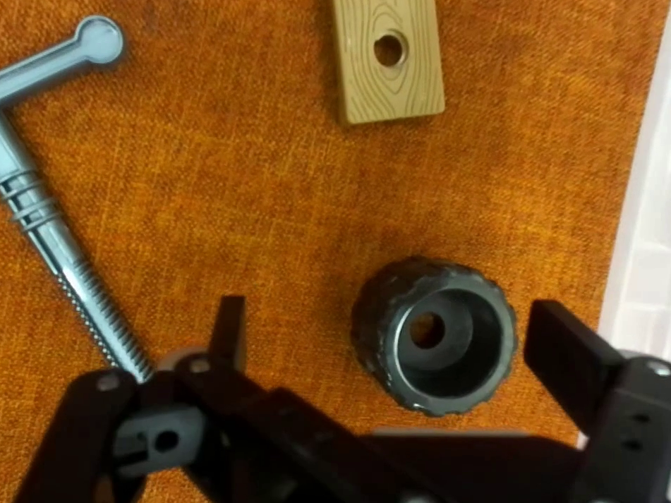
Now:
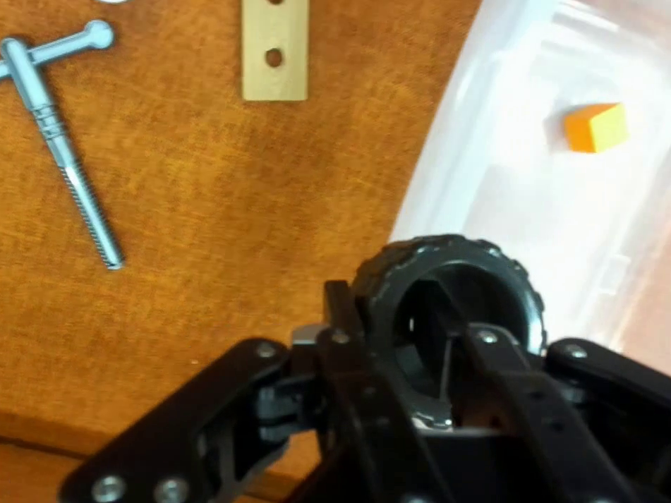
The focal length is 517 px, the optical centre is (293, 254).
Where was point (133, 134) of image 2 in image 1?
[170, 203]
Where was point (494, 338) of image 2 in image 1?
on the gripper
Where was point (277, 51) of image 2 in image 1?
[393, 40]
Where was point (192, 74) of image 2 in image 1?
[259, 94]
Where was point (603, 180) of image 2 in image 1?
out of view
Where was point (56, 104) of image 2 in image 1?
[36, 170]
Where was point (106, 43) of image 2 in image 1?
[112, 55]
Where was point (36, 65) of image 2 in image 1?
out of view
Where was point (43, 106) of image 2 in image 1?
[14, 175]
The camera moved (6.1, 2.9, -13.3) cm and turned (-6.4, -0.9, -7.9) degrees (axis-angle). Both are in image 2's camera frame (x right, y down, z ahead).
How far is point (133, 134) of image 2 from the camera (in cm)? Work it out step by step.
Match in image 1: (170, 203)
Lens distortion: small
Corrected for the turn = (170, 203) rotated by (6.4, 0.9, 7.9) degrees = (189, 128)
Shift in x = 189 − 133 = 56 px
Pixels from centre = 189 − 293 = -104 px
Depth = (focal length × move right − pixels from centre × move ahead) ÷ shift = (517 × 6.1 − (-104) × (-13.3)) ÷ 56 = (3153.7 − 1383.2) ÷ 56 = 1770.5 ÷ 56 = 31.6 cm
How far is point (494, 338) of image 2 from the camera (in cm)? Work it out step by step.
Match in image 1: it moves with the camera, so can't triangulate
Estimated depth ≈ 12.9 cm
